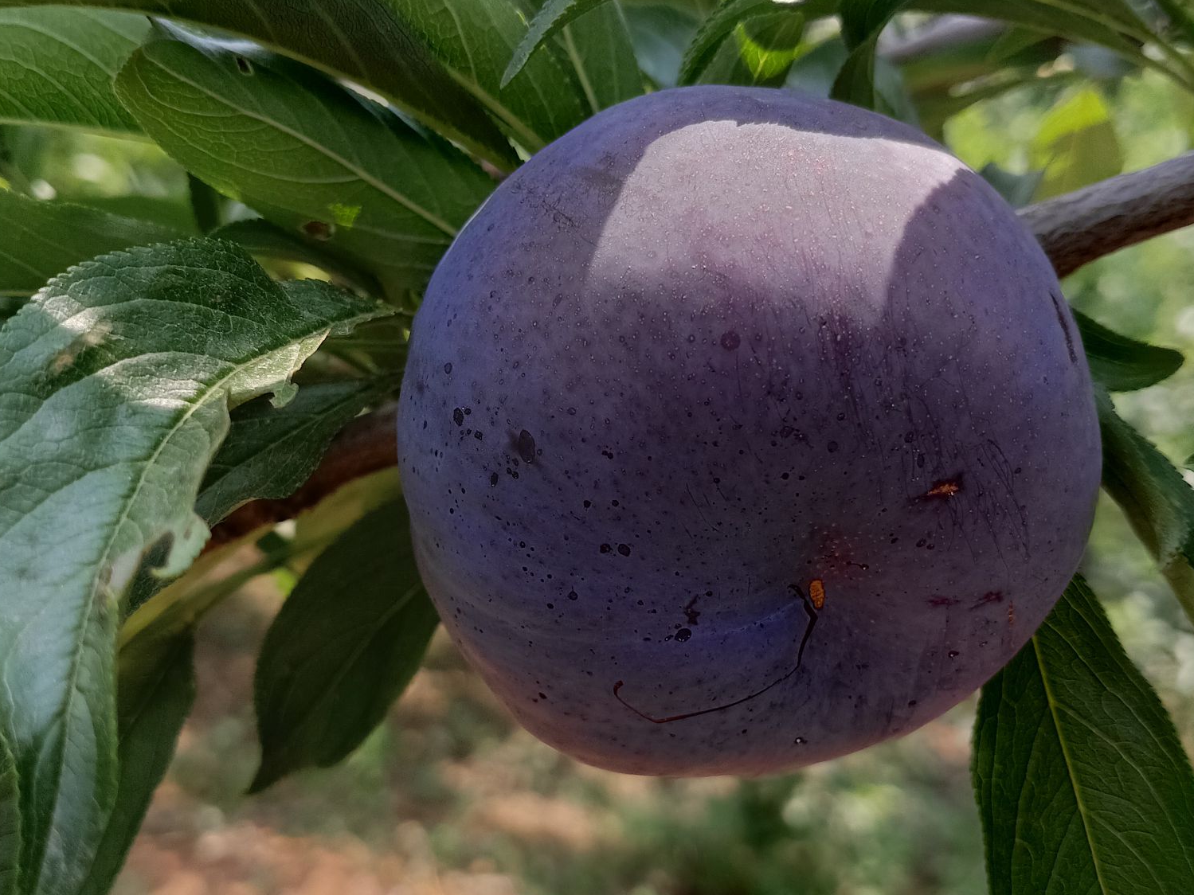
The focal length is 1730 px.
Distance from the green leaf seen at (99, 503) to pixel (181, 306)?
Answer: approximately 27 mm
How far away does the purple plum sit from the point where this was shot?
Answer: approximately 154 mm
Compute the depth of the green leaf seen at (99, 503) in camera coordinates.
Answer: approximately 141 mm
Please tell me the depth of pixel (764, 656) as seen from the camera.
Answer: approximately 167 mm
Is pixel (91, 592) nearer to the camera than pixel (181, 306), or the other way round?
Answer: pixel (91, 592)
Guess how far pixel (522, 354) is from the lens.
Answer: approximately 158 mm
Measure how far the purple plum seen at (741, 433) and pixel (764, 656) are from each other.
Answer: approximately 25 mm
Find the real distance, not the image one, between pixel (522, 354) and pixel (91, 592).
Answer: approximately 45 mm
